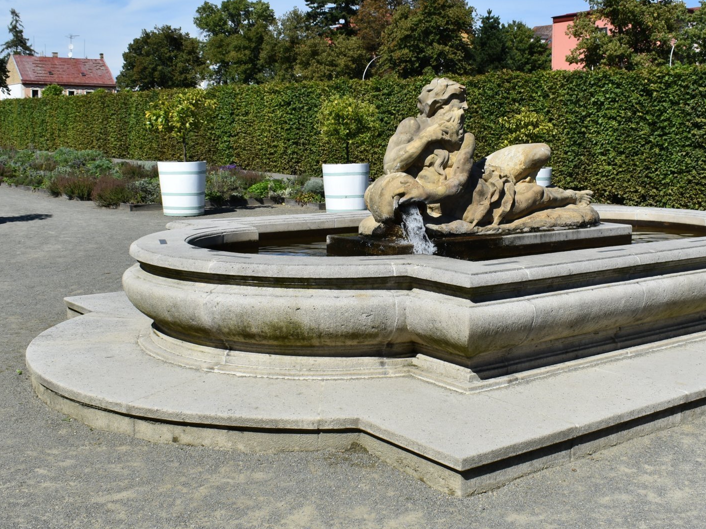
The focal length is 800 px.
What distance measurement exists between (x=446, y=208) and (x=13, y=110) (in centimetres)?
4085

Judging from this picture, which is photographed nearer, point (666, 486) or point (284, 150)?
point (666, 486)

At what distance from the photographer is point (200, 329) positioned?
5187 millimetres

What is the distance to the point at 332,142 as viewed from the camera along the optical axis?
23.4 m

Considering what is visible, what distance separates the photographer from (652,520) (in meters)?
3.52

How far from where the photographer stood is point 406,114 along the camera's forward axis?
2085 cm

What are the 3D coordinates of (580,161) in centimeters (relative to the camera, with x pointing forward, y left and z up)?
(1791, -516, 234)

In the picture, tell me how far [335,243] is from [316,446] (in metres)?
2.42

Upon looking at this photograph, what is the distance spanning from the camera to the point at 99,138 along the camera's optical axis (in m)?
35.9

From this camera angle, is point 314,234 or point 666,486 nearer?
point 666,486

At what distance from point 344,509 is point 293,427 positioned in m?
0.73

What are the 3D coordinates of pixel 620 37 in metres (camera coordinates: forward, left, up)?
(35.77, -12.21, 10.40)

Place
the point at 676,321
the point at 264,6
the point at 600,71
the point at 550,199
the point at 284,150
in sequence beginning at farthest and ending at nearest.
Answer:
the point at 264,6 → the point at 284,150 → the point at 600,71 → the point at 550,199 → the point at 676,321

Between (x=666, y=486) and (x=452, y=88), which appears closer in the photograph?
(x=666, y=486)

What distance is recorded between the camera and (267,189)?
19.1m

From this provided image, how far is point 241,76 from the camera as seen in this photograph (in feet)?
226

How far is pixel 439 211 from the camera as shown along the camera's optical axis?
633 centimetres

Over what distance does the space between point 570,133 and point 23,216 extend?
1189cm

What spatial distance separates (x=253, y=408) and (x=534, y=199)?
357cm

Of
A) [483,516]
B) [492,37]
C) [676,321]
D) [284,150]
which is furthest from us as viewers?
[492,37]

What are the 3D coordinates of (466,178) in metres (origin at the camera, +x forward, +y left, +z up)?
(6.36, -0.91, 0.69)

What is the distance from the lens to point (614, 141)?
17231 millimetres

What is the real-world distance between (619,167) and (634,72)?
2.05m
